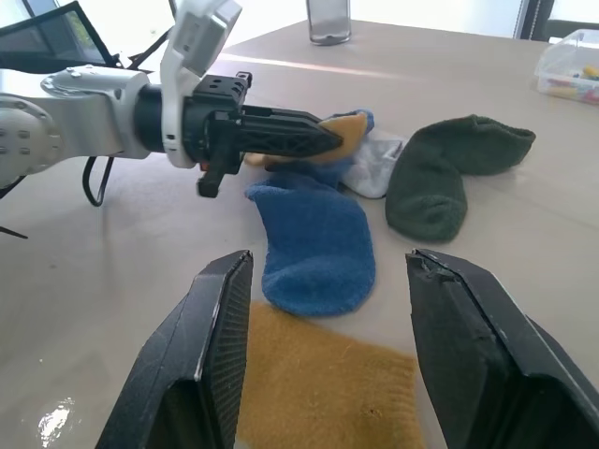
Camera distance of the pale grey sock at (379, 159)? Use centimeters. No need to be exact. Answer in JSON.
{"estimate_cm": 35}
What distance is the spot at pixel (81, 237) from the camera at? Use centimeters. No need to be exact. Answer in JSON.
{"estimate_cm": 35}
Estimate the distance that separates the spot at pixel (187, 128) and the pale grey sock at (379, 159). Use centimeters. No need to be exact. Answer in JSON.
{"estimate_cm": 18}
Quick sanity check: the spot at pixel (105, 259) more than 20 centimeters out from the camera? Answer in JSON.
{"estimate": true}
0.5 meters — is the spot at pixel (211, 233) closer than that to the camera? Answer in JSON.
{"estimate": true}
